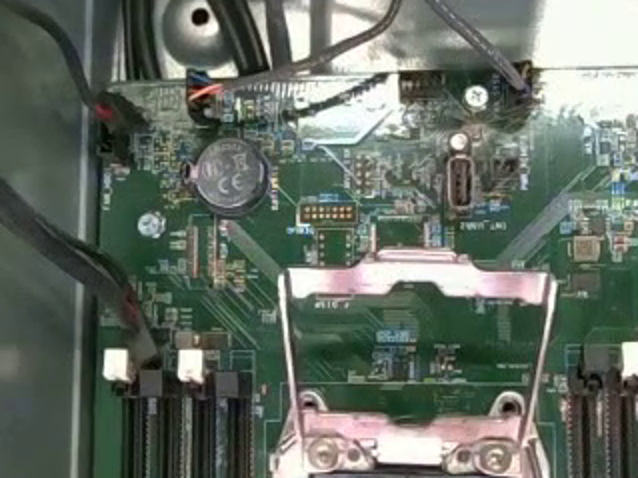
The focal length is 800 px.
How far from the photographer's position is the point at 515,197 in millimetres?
224

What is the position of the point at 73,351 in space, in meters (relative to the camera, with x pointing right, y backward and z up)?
(-0.069, -0.222, -0.031)

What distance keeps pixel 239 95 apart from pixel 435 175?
6.2 cm

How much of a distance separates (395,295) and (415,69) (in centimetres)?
7.2

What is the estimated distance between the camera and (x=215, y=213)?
0.756 ft

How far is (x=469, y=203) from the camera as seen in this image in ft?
0.722

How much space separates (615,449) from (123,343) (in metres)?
0.139

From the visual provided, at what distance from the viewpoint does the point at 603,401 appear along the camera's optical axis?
0.211 m

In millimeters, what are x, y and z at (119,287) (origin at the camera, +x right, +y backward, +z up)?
(-48, -191, -12)

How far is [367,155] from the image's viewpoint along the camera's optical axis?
23.0 centimetres

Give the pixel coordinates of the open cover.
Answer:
(421, 281)

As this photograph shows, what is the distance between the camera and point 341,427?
0.216 m

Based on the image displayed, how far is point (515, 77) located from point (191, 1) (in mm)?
112

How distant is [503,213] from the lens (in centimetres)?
22.4

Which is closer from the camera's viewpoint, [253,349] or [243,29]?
[253,349]

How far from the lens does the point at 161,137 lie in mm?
238

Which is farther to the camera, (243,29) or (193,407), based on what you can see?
(243,29)
